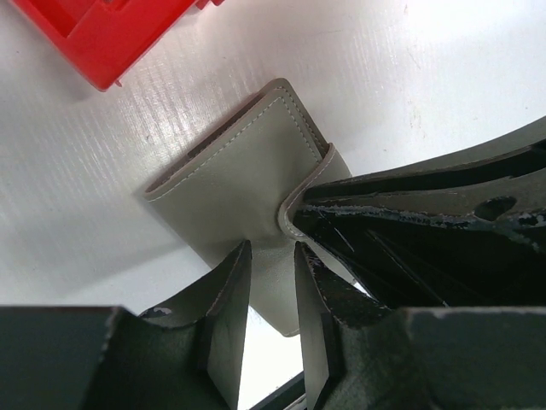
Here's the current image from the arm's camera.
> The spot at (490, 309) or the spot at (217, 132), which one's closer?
The spot at (490, 309).
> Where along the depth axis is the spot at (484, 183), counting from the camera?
Approx. 10.0 centimetres.
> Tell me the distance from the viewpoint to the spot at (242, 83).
Approx. 14.6 centimetres.
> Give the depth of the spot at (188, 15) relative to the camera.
Approx. 13.0 centimetres.
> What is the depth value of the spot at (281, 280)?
Approx. 16.6 centimetres.
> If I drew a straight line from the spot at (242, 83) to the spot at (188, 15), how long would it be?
Approx. 3.3 centimetres.
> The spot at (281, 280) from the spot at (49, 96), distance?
Approx. 12.4 centimetres.
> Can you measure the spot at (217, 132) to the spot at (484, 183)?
Approx. 10.5 centimetres.
